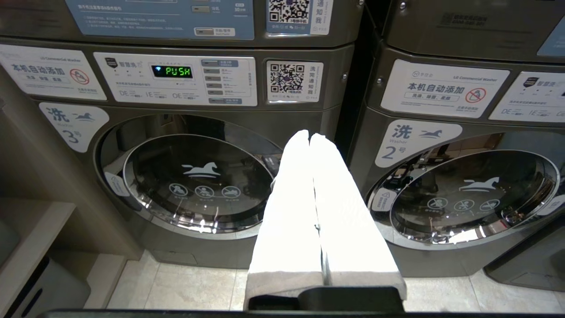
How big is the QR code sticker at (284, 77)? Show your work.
Physical span ≈ 6.1 cm
Edges: (270, 77), (303, 78)
Span in pixels = sqrt((303 - 270)^2 + (78 - 77)^2) = 33 px
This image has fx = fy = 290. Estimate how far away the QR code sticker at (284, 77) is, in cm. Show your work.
Depth = focal length * physical span / span in pixels = 290 * 6.1 / 33 = 53.6 cm
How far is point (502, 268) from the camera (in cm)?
113.6
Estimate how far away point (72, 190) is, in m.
0.858
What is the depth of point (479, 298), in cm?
116.3
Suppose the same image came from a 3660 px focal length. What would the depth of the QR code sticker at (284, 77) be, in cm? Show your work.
Depth = focal length * physical span / span in pixels = 3660 * 6.1 / 33 = 676.5 cm
